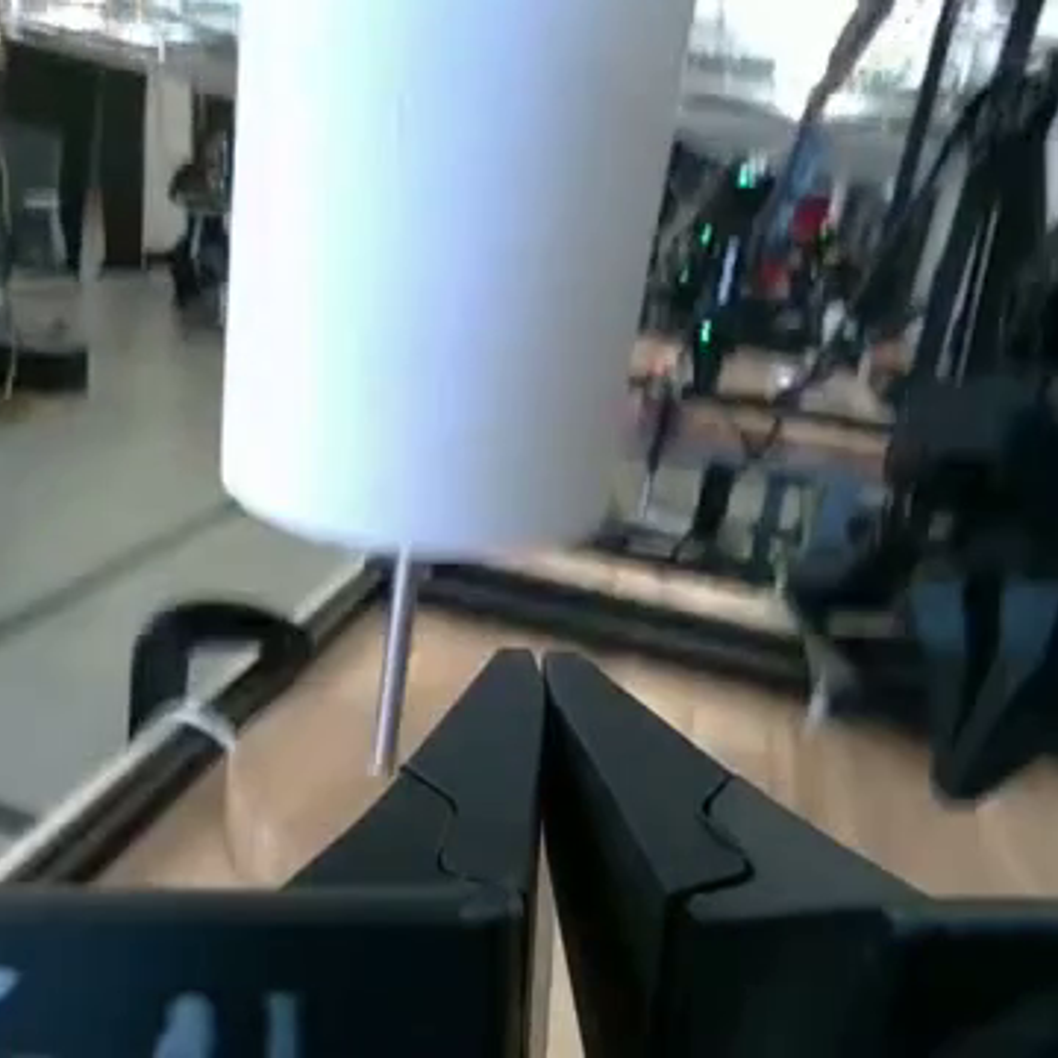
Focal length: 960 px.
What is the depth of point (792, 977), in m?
0.047
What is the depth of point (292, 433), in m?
0.334
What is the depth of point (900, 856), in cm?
49.5
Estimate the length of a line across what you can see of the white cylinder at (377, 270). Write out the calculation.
Real size ≈ 14.5 cm
Edges: (232, 264), (641, 282)
Apparent size = √((641 − 232)² + (282 − 264)²) = 409 px
